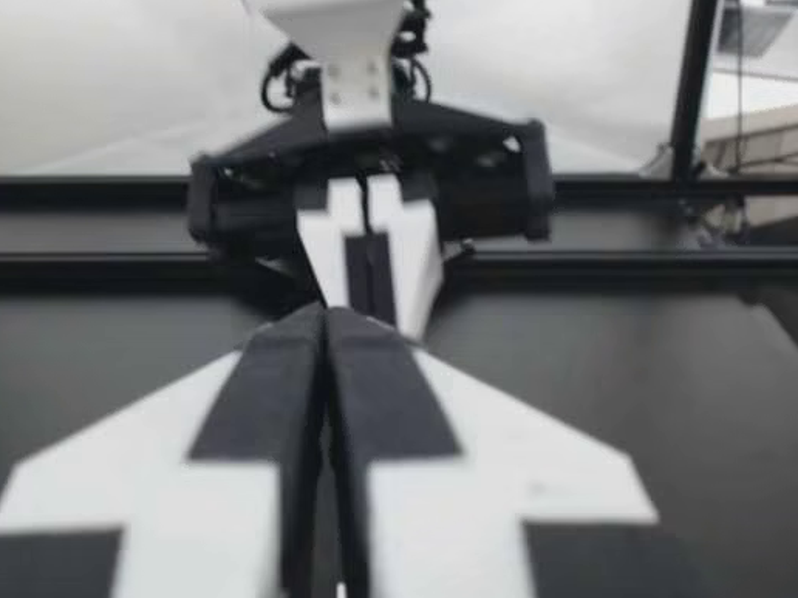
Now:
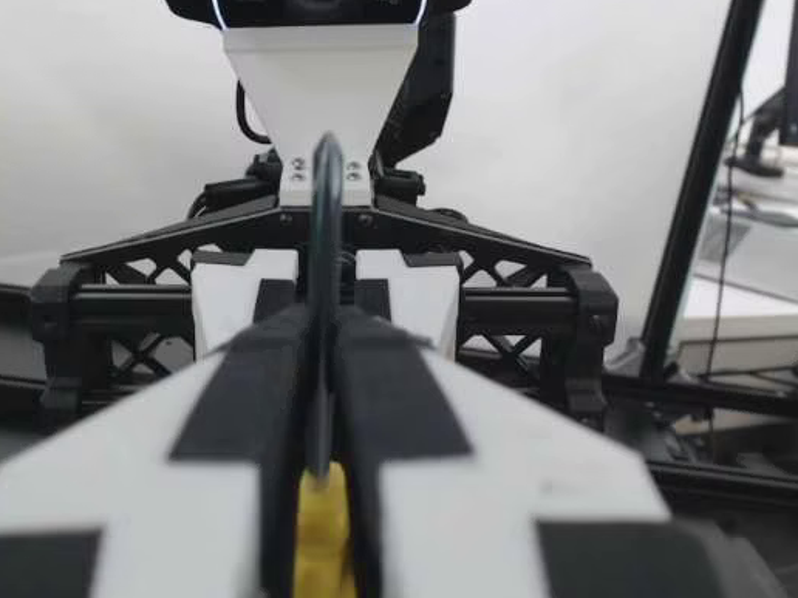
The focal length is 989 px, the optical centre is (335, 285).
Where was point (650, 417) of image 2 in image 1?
[682, 214]
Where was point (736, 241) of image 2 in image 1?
[776, 32]
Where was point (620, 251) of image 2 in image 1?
[642, 64]
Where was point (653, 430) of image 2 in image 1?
[685, 224]
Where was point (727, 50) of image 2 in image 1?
out of view
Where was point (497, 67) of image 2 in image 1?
out of view
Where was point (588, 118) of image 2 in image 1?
out of view
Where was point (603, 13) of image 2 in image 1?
out of view
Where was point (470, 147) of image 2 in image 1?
out of view
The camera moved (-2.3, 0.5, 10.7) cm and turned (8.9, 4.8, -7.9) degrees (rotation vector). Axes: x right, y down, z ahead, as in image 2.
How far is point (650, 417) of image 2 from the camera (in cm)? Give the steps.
Same point in image 1: (682, 214)
Lens distortion: small
With the camera's turn undone = (682, 214) rotated by (-8.9, -4.8, 7.9) degrees = (589, 409)
Disparity in x = 589 - 650 = -61 px
Pixels from centre = 589 - 335 = 254 px
Depth = (focal length * move right - pixels from centre * move ahead) / disparity = (989 * (-2.3) - 254 * 10.7) / (-61) = (-2274.7 - 2717.8) / (-61) = -4992.5 / (-61) = 81.8 cm
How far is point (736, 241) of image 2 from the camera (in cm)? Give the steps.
Same point in image 1: (776, 32)
Lens distortion: small
With the camera's turn undone = (776, 32) rotated by (-8.9, -4.8, 7.9) degrees = (690, 249)
Disparity in x = 690 - 736 = -46 px
Pixels from centre = 690 - 335 = 355 px
Depth = (focal length * move right - pixels from centre * move ahead) / disparity = (989 * (-2.3) - 355 * 10.7) / (-46) = (-2274.7 - 3798.5) / (-46) = -6073.2 / (-46) = 132.0 cm
